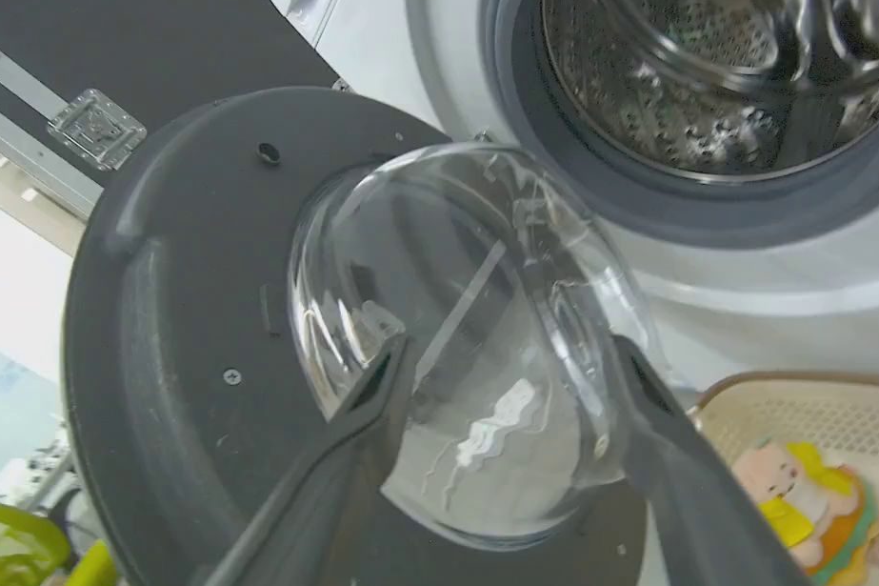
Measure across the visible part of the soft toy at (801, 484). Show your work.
Actual span ≈ 16.2 cm
Endpoints: (767, 440), (864, 565)
Span in pixels = √((864 − 767)² + (565 − 440)²) = 158 px
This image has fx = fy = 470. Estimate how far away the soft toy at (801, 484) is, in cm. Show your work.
Depth = focal length × actual span / span in pixels = 470 × 16.2 / 158 = 48.2 cm
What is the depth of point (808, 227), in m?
0.389
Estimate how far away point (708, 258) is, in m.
0.485
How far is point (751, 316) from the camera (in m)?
0.509
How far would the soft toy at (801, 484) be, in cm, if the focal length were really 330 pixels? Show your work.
Depth = focal length × actual span / span in pixels = 330 × 16.2 / 158 = 33.8 cm
